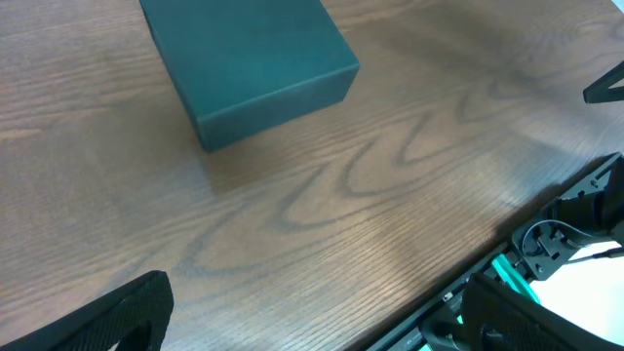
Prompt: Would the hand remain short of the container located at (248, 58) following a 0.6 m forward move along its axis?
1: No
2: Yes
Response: 1

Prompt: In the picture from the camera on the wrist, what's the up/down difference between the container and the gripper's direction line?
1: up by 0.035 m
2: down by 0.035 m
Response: 1

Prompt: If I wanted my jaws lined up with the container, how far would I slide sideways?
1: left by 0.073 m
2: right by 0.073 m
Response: 1

